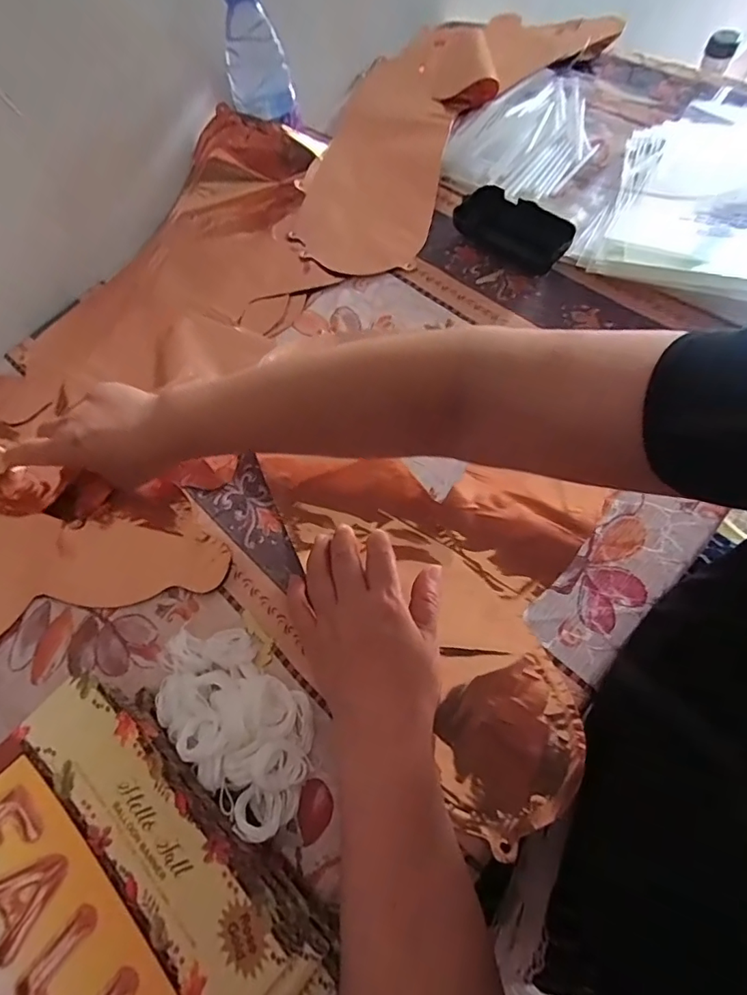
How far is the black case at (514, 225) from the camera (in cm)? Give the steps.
Edge pixels: (462, 200), (564, 253)
Real size ≈ 10.9 cm
Size in the image = sqrt((564 - 462)^2 + (253 - 200)^2) = 115 px
Focal length ≈ 500 px
Depth = focal length * real size / size in the image = 500 * 10.9 / 115 = 47.4 cm
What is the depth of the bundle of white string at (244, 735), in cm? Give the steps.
Edge pixels: (166, 644), (294, 817)
Real size ≈ 13.8 cm
Size in the image = sqrt((294 - 166)^2 + (817 - 644)^2) = 215 px
Depth = focal length * real size / size in the image = 500 * 13.8 / 215 = 32.1 cm
